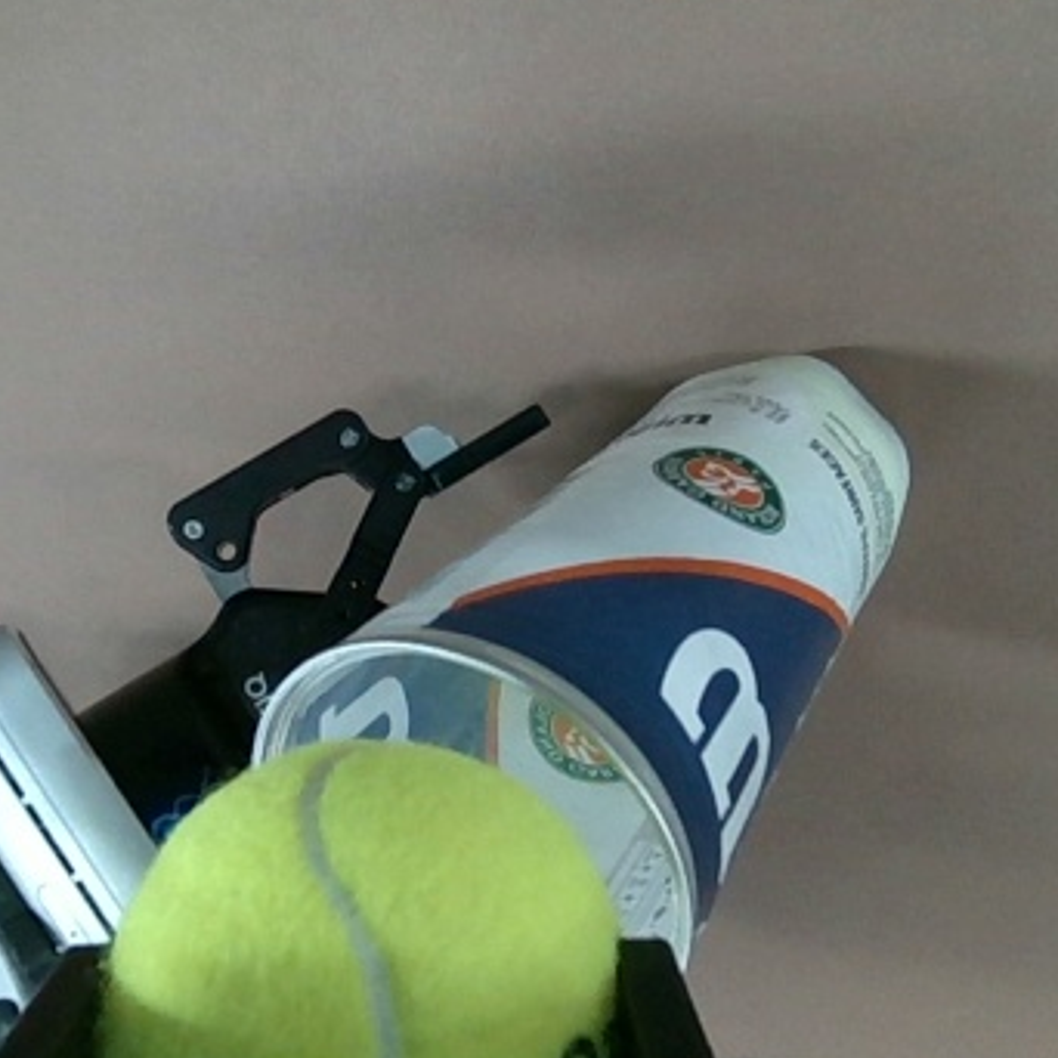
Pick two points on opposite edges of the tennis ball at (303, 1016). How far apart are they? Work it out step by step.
Physical span ≈ 5.8 cm
Edges: (106, 1016), (610, 1016)
Apparent span = 610 − 106 = 504 px
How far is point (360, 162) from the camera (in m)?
0.39
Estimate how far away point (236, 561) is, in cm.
33.1
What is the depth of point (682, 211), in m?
0.34
